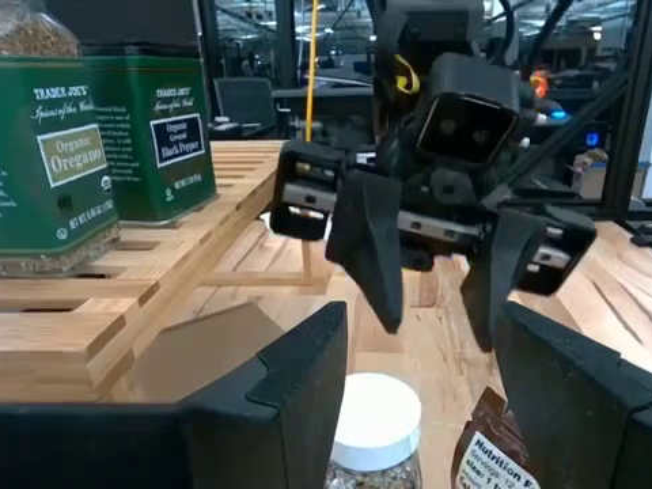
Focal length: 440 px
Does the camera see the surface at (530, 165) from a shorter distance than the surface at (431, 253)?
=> No
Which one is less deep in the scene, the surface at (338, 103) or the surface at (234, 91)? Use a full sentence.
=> Measured from the camera, the closer of the surface at (338, 103) and the surface at (234, 91) is the surface at (338, 103).
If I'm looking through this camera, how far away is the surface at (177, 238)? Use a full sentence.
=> The surface at (177, 238) appears at a camera distance of 19.7 centimetres.
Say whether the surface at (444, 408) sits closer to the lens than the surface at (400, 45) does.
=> No
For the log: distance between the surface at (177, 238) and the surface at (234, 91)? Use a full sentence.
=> The 3D distance between the surface at (177, 238) and the surface at (234, 91) comes to 274.7 centimetres.
